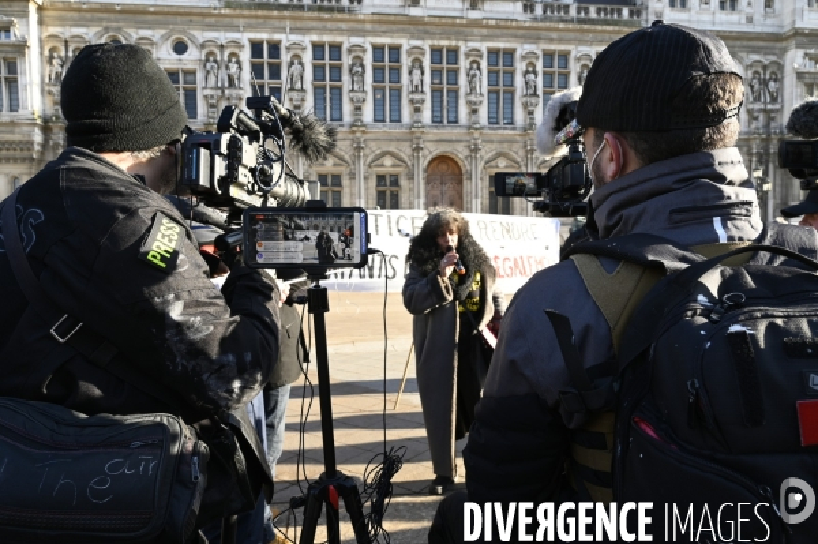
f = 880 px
Q: please estimate depth for the professional video camera @ (252, 157)
A: approx. 1.72 m
Q: I'm curious how wide the black knit beanie @ (119, 100) is.
A: approx. 0.22 m
Q: Depth of the fluffy windscreen on microphone @ (556, 120) from the viewer?
A: approx. 2.21 m
